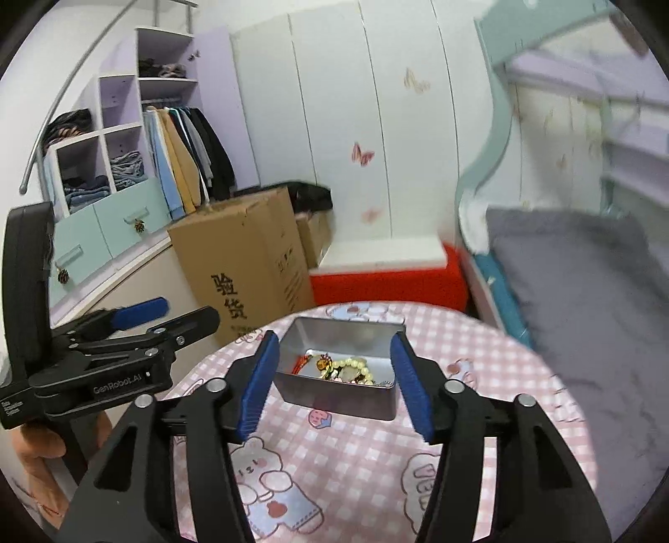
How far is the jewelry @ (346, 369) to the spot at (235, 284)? Approximately 741mm.
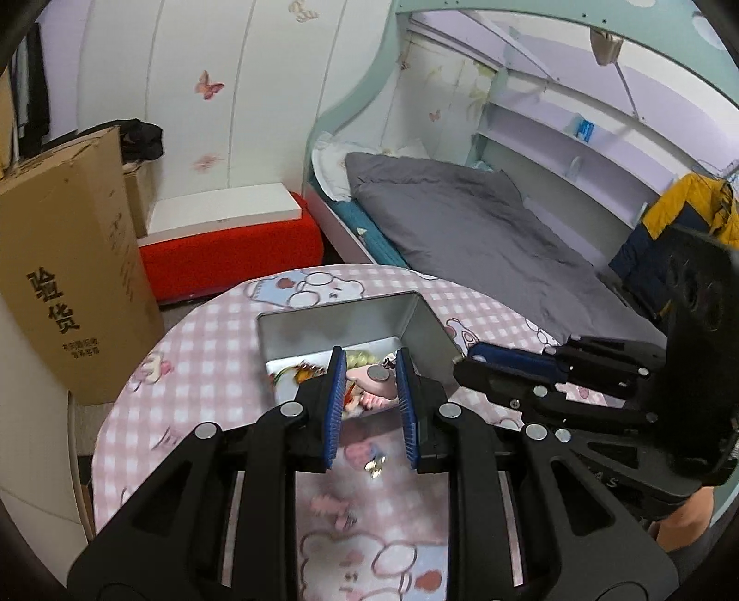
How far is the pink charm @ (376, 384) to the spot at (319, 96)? Approximately 1325mm.
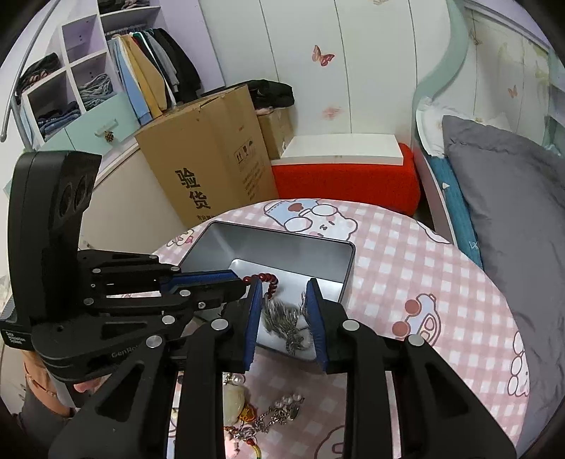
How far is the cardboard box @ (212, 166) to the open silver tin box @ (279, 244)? Approximately 652mm.
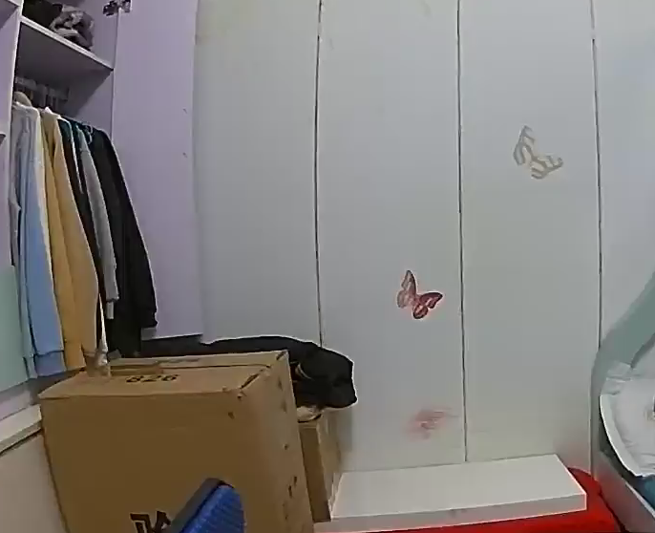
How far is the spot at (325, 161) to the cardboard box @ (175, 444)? Approximately 910mm.
